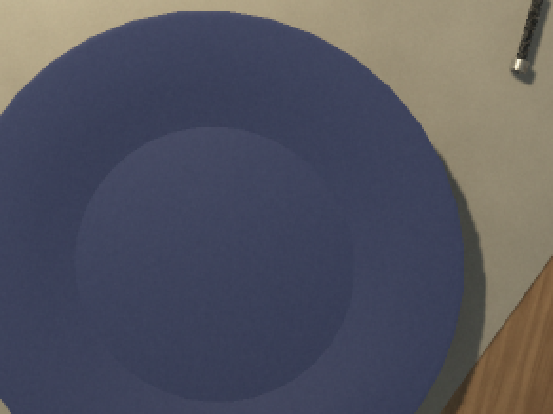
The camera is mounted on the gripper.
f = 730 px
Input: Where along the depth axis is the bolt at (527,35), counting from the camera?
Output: 37.7 centimeters
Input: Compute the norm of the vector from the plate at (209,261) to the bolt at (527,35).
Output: 20.4 centimeters
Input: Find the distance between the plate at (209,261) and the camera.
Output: 39.6 centimeters
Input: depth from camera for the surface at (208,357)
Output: 40.1 centimeters
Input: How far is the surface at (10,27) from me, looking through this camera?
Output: 39.3 centimeters
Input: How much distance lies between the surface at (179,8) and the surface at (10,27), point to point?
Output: 8.8 centimeters
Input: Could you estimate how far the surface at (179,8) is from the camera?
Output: 38.9 centimeters
